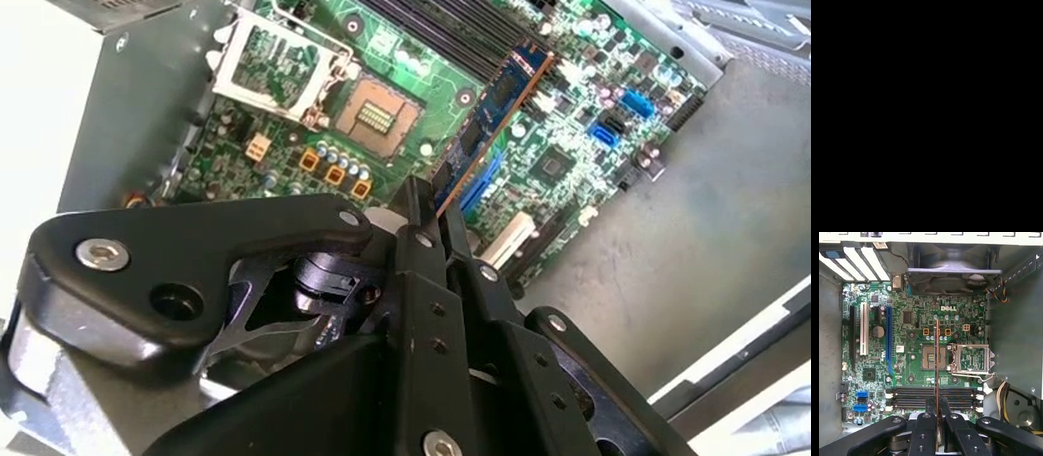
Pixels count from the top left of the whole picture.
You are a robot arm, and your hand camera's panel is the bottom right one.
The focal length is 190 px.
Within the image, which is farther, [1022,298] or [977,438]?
[1022,298]

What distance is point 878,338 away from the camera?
1.024 feet

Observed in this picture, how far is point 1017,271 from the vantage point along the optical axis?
0.221m

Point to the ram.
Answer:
[936, 353]

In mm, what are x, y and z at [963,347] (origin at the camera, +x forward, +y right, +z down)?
(317, 56, 6)

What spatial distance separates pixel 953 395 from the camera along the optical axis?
0.314 metres

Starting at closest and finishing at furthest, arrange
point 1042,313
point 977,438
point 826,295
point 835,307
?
1. point 977,438
2. point 1042,313
3. point 826,295
4. point 835,307

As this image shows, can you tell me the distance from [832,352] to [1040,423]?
0.375 m

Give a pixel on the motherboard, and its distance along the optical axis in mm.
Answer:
(914, 321), 314 mm

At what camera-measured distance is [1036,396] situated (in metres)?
0.188

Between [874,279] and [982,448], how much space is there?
29.2 centimetres

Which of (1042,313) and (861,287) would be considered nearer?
(1042,313)

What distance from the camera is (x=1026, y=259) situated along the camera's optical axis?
0.649 ft

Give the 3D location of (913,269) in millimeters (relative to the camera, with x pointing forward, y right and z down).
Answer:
(170, -17, -68)

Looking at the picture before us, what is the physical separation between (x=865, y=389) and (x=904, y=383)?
70 millimetres

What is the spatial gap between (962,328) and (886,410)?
0.629 feet

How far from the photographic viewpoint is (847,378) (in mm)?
309

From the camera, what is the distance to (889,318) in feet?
0.989

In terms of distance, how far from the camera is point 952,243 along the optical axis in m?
0.157
